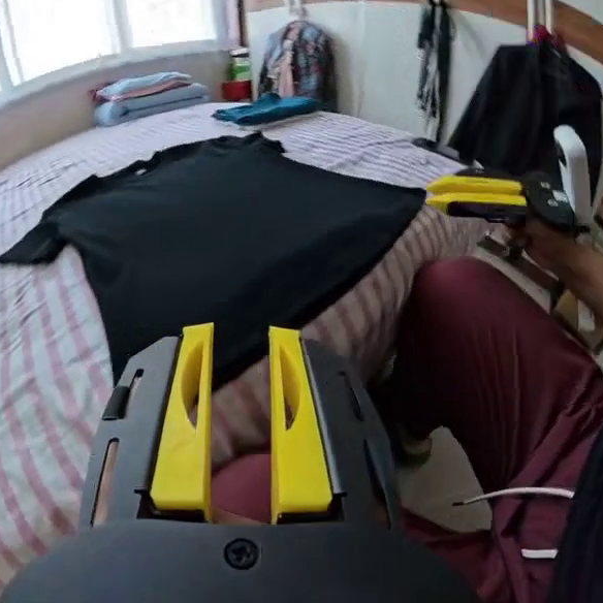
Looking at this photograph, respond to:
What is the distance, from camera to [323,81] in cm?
211.9

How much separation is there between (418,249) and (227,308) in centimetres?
44.1

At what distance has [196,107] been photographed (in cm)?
184.6

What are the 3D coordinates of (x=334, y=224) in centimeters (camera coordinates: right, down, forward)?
(7.1, -15.9, 60.2)

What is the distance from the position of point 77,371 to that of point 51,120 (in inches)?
114.00

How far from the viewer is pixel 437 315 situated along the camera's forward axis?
567 mm

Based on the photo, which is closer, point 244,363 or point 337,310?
point 244,363

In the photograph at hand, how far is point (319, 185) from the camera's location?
2.494ft

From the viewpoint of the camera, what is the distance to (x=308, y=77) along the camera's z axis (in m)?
2.096

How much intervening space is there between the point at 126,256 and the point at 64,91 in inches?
108.46

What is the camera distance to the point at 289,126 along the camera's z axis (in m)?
1.270

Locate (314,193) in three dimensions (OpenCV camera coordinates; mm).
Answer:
(40, -272, 721)

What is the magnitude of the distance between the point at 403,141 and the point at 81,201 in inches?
50.58

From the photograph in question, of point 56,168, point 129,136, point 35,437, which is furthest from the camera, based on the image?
point 129,136

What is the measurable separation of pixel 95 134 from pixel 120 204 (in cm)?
165.1

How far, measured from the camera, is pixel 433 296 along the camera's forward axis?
0.582m

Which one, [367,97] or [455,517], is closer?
[455,517]

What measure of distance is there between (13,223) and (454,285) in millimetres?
1380

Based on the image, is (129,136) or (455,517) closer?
(455,517)

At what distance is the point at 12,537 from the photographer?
0.152m

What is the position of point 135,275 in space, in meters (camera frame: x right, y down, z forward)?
(-0.300, -0.055, 0.476)

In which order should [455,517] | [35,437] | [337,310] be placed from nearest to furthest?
1. [35,437]
2. [337,310]
3. [455,517]

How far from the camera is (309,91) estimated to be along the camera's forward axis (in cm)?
215.2
